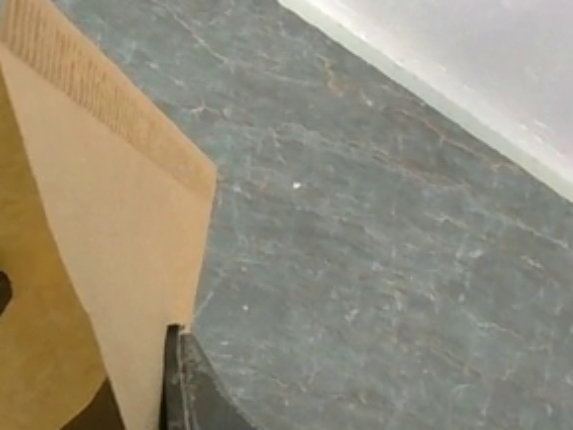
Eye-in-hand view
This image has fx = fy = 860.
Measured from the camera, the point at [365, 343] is 0.537m away.
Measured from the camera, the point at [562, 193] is 0.635m away.
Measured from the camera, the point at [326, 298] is 0.544m away.
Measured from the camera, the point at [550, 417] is 0.549m away.
